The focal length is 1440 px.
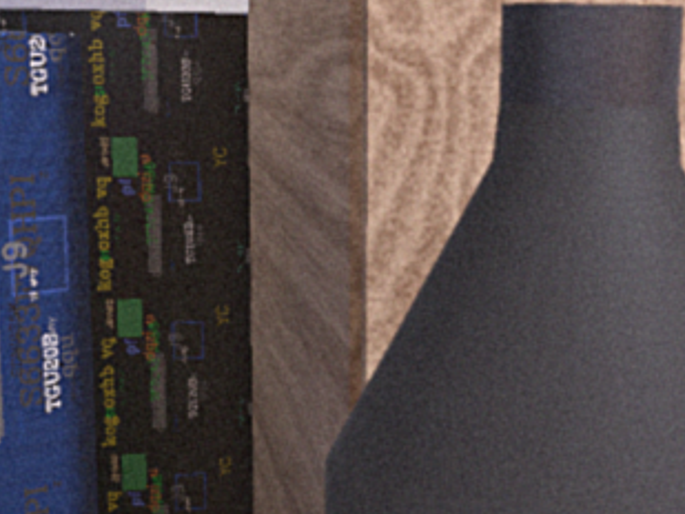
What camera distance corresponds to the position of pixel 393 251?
38.2 cm

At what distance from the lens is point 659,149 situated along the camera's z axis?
22.9 centimetres

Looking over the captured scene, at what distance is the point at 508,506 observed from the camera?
212 millimetres

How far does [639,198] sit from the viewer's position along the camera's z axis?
22.6 cm

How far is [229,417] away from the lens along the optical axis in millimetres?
698

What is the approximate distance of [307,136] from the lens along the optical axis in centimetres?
46.5

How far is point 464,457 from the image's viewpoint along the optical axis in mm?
218

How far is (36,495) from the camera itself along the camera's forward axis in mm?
491
